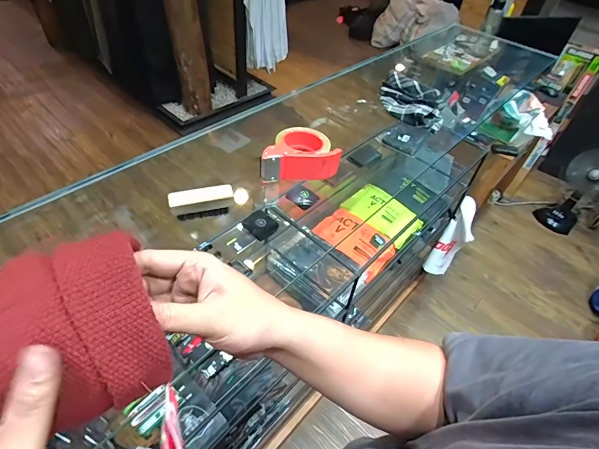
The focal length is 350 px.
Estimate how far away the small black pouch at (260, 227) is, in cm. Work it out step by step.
Edge pixels: (249, 215), (271, 235)
Actual span across the line of sight: about 8.0 cm
Span in the image = sqrt((271 - 249)^2 + (235 - 215)^2) = 30 px
Distance = focal length * actual span / span in the image = 350 * 8.0 / 30 = 93.3 cm
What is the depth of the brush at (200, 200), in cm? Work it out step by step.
Edge pixels: (168, 205), (233, 194)
Actual span across the line of sight: about 10.5 cm
Span in the image = sqrt((233 - 168)^2 + (205 - 194)^2) = 66 px
Distance = focal length * actual span / span in the image = 350 * 10.5 / 66 = 55.7 cm
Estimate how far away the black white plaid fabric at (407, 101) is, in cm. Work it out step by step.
Edge pixels: (379, 91), (443, 121)
Actual span across the line of sight: about 17.0 cm
Span in the image = sqrt((443 - 379)^2 + (121 - 91)^2) = 71 px
Distance = focal length * actual span / span in the image = 350 * 17.0 / 71 = 83.8 cm
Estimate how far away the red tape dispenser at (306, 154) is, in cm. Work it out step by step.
Edge pixels: (260, 156), (342, 153)
Actual span across the line of sight: about 15.3 cm
Span in the image = sqrt((342 - 260)^2 + (156 - 153)^2) = 82 px
Distance = focal length * actual span / span in the image = 350 * 15.3 / 82 = 65.3 cm
